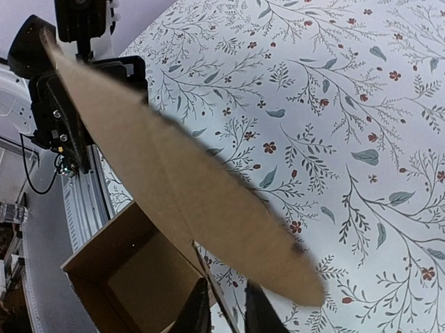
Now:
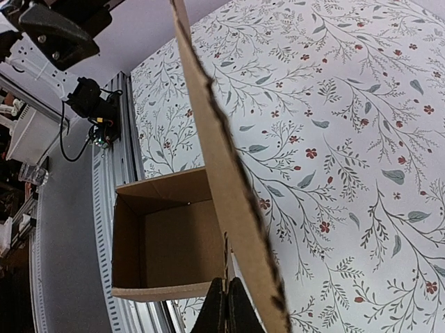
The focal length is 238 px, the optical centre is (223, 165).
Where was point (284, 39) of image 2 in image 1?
[229, 31]
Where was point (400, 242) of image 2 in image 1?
[385, 230]
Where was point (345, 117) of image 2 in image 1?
[302, 101]
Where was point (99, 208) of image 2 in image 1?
[75, 238]
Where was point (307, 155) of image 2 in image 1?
[266, 151]
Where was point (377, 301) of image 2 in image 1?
[368, 298]
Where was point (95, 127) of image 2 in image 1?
[61, 156]
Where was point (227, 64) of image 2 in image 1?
[174, 68]
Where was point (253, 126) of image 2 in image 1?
[206, 129]
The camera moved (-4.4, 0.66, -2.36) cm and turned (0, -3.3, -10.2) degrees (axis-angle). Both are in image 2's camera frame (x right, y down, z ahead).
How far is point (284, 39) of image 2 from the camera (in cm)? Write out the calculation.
Same point in image 1: (229, 31)
Lens distortion: too large to triangulate
Depth ~ 43.1 cm
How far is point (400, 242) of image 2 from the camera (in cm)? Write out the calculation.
Same point in image 1: (385, 230)
Lens distortion: too large to triangulate
Depth ~ 21.7 cm
